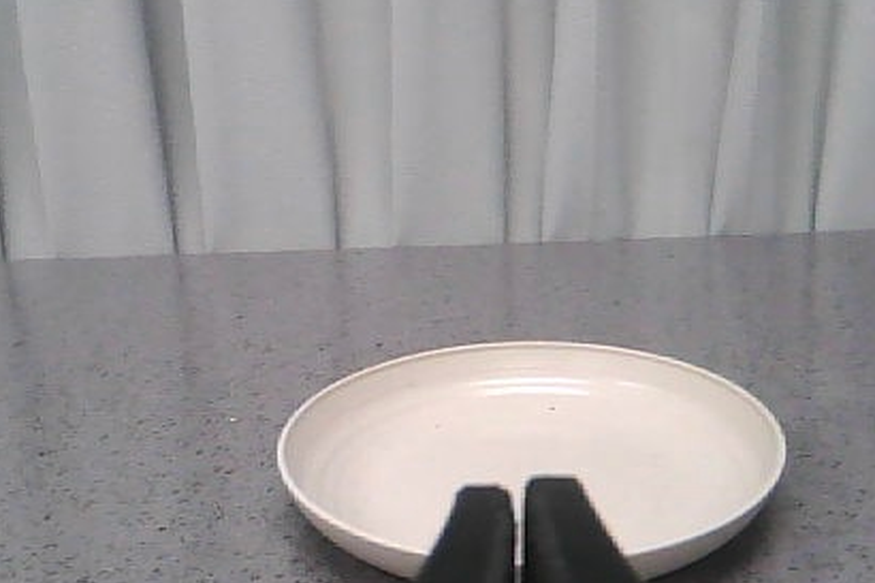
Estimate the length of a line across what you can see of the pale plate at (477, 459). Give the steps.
Physical size ≈ 19.0 cm
Edges: (278, 459), (784, 459)
Size in the image = 784 - 278 = 506 px
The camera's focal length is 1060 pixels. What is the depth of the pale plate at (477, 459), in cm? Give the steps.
Distance from the camera = focal length * physical size / size in the image = 1060 * 19.0 / 506 = 39.8 cm
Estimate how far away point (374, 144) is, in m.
0.796
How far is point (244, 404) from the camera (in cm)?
52.4
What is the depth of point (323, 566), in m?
0.380
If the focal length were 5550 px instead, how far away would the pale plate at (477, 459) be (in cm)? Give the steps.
Distance from the camera = focal length * physical size / size in the image = 5550 * 19.0 / 506 = 208.4 cm
